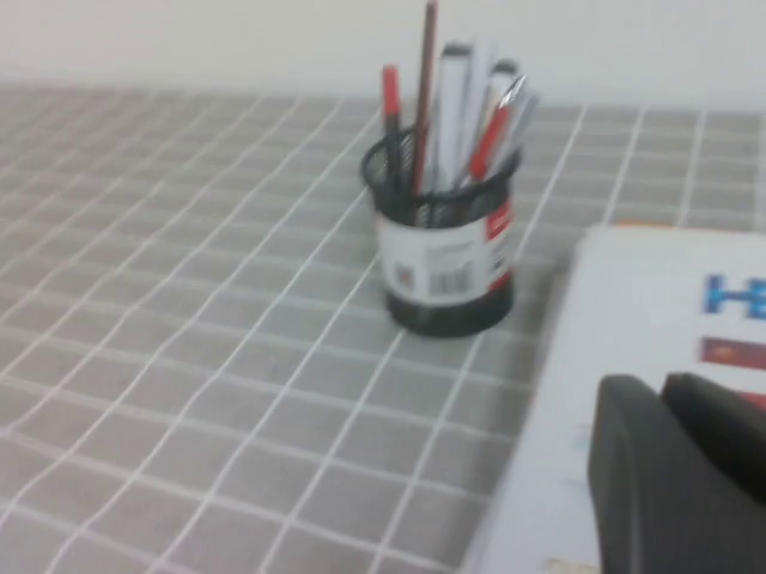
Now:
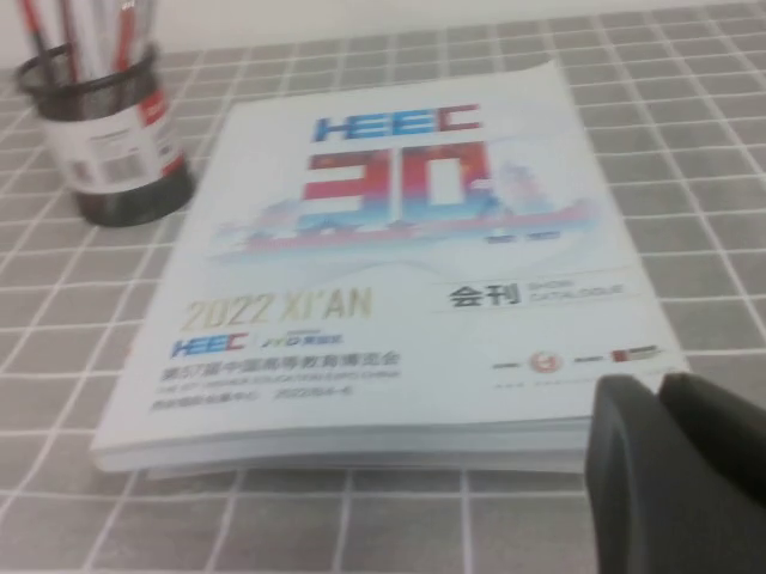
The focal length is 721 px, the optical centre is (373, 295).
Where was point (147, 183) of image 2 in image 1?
[470, 299]
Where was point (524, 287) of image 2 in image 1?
out of view
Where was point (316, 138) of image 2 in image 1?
[706, 306]
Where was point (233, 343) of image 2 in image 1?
out of view
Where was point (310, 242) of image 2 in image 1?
hidden
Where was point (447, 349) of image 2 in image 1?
out of view
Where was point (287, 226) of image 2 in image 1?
hidden
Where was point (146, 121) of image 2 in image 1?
[489, 235]
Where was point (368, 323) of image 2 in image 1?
out of view
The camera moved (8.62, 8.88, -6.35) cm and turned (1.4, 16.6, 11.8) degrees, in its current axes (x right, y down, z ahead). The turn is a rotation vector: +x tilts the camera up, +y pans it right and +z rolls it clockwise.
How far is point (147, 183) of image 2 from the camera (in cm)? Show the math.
Same point in image 1: (470, 299)
Lens distortion: small
Corrected for the turn = (470, 299) rotated by (-1.4, -16.6, -11.8) degrees = (262, 318)
Disparity in y = 318 − 183 = 135 px
Pixels from centre = 318 − 295 = 23 px
Depth = (focal length × move down − pixels from centre × move ahead) ÷ disparity = (721 × 8.88 − 23 × (-6.35)) ÷ 135 = (6402.48 − (-146.05)) ÷ 135 = 6548.53 ÷ 135 = 48.5 cm
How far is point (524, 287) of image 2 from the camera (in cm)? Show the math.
Same point in image 1: out of view, so can't triangulate
Depth by eye ≈ 29.9 cm
